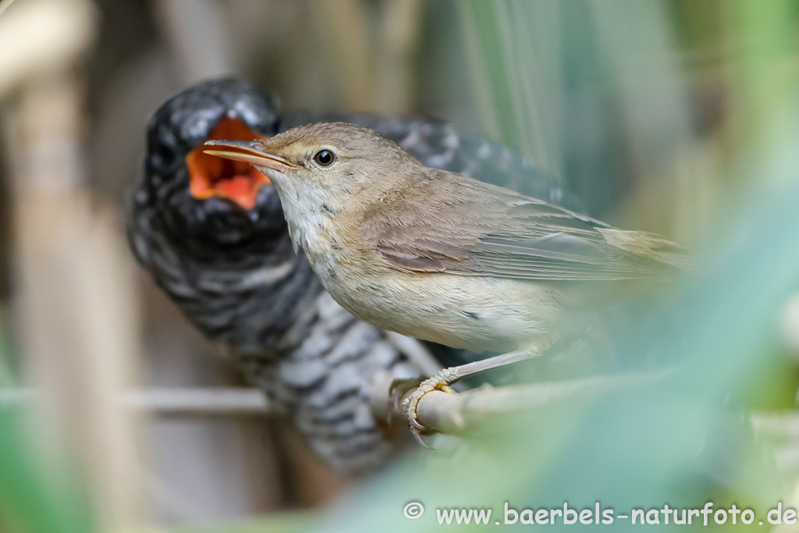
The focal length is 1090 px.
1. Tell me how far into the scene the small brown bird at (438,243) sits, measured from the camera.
around 0.257 m
